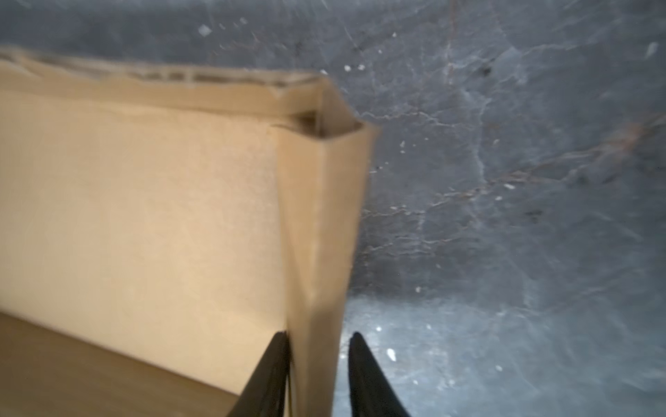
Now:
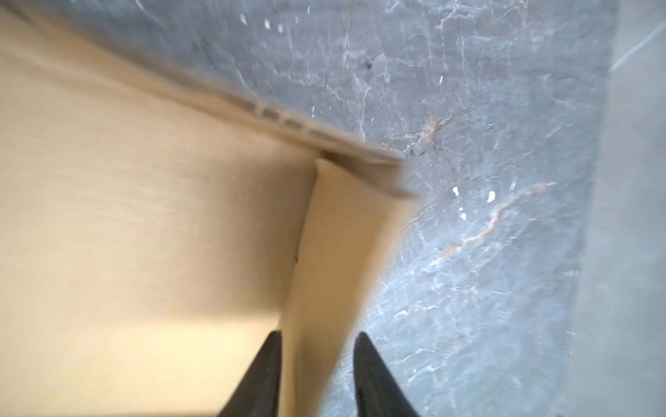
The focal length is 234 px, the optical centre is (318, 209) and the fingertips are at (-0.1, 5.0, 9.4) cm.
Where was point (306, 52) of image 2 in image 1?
[392, 82]
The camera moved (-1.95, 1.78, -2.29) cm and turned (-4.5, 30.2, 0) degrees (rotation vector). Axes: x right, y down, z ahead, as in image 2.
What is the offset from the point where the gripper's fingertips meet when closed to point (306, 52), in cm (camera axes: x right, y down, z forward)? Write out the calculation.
In image 1: (392, 82)
Lens distortion: small
With the camera's turn undone = (392, 82) rotated by (4.5, -30.2, 0) degrees = (266, 60)
Disparity in x = 266 − 306 = -40 px
Pixels from centre = 266 − 318 = -52 px
Depth = (focal length × move right − pixels from centre × move ahead) / disparity = (234 × (-1.95) − (-52) × (-2.29)) / (-40) = (-456.3 − 119.08) / (-40) = -575.38 / (-40) = 14.4 cm
Right of the camera ≈ -0.8 cm
Down from the camera ≈ -9.0 cm
Offset = (right, down, depth) − fingertips = (-0.8, -9.0, 14.4) − (-0.1, 5.0, 9.4) = (-0.7, -14.0, 5.0) cm
Between the fingers? no
